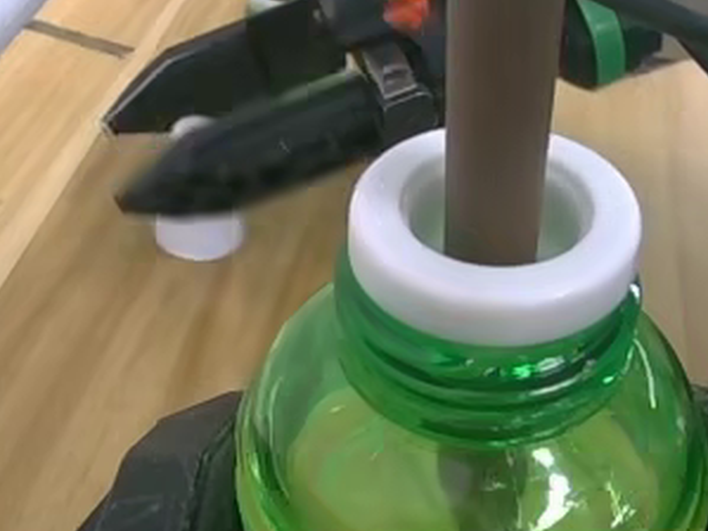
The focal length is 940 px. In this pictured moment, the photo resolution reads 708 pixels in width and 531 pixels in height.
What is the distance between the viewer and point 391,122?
238mm

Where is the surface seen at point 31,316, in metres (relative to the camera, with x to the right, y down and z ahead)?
(-0.094, 0.015, 0.273)

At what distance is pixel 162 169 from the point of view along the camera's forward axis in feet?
0.880

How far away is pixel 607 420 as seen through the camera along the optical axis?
7.2cm

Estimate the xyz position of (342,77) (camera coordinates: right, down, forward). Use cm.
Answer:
(-0.3, -4.9, 25.0)

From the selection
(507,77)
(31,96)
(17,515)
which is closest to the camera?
(507,77)

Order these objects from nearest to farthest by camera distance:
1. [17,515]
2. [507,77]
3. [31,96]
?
[507,77], [17,515], [31,96]

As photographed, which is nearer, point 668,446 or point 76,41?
point 668,446

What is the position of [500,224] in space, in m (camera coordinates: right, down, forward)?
(0.010, -0.003, 0.066)

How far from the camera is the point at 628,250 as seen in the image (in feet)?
0.211

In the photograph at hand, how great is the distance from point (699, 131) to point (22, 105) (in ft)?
0.863

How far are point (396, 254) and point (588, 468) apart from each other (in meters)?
0.023

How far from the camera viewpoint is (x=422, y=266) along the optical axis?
63 millimetres

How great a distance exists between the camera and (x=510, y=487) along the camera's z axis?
0.069m

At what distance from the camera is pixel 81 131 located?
1.106ft

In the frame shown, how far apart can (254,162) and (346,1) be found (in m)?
0.050

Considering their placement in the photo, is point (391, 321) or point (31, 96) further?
point (31, 96)

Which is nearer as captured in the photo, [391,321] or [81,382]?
[391,321]

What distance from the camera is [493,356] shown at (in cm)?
6.4

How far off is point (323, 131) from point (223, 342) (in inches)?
2.69

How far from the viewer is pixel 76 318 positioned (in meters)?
0.273

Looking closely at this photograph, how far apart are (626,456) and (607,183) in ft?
0.070
